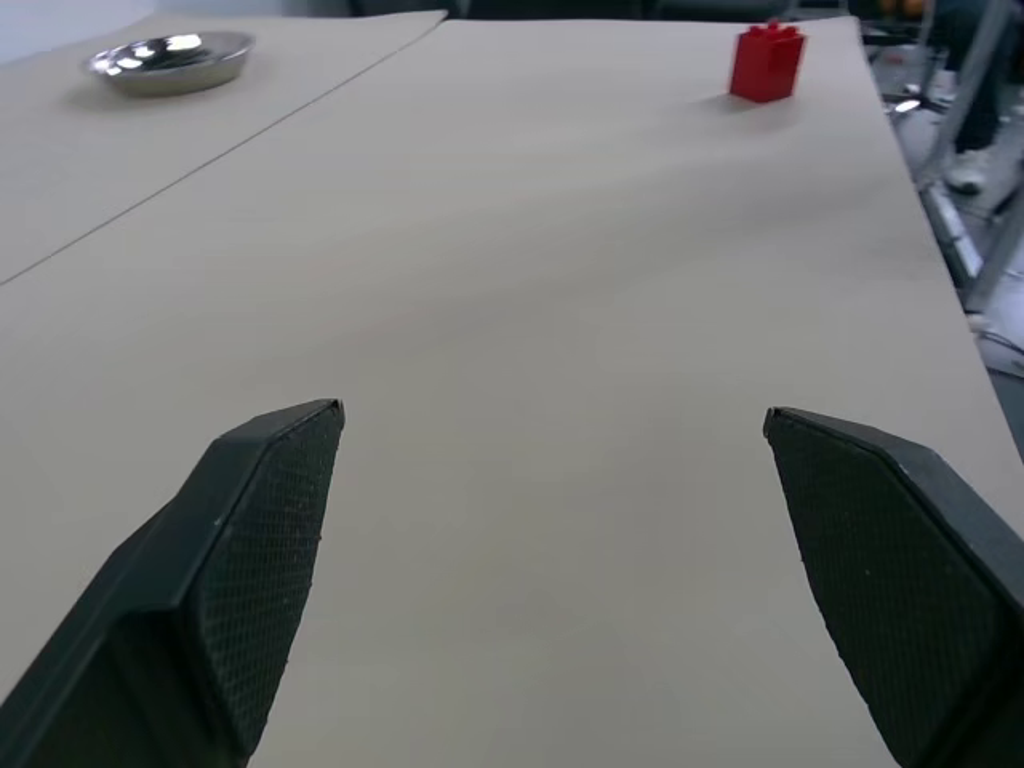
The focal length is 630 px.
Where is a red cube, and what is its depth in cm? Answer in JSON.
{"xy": [765, 64], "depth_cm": 43.3}
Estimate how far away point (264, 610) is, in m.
0.070
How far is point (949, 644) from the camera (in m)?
0.062
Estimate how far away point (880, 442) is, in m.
0.078
